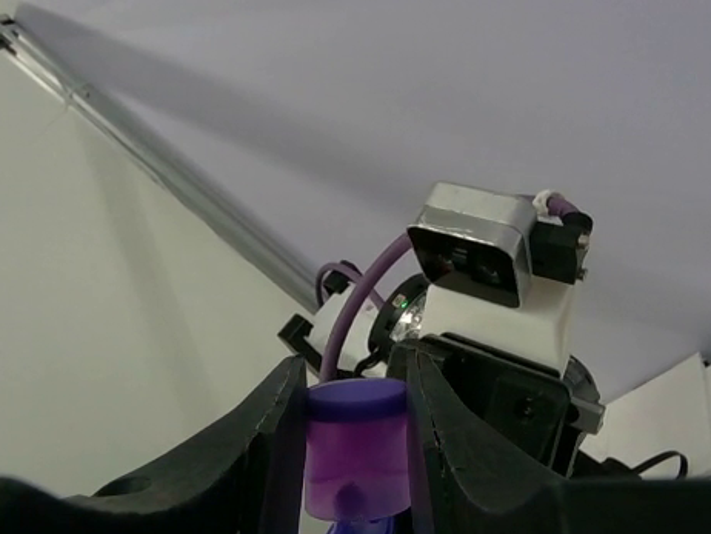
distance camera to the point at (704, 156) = 574 mm
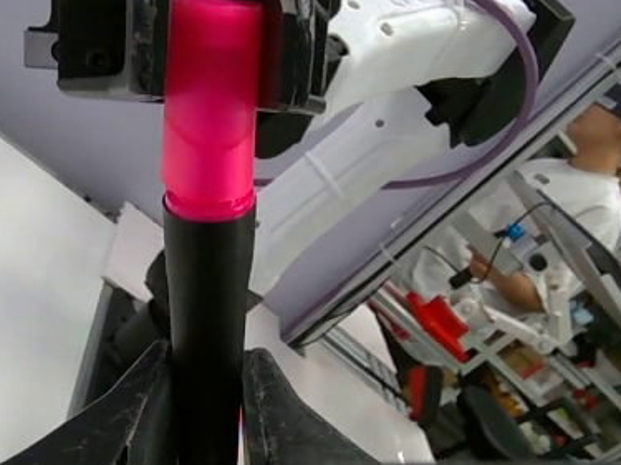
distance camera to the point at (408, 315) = 1509 mm
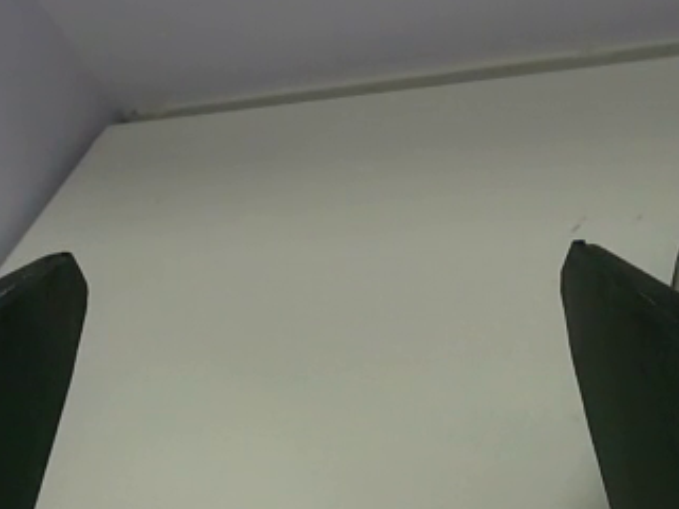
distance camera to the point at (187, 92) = 996 mm
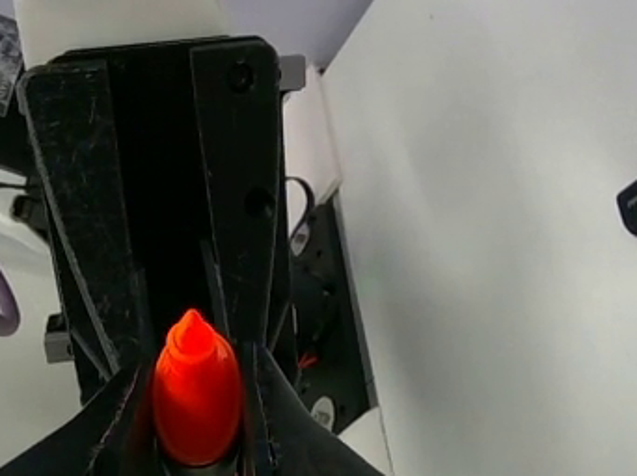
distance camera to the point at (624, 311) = 317 mm
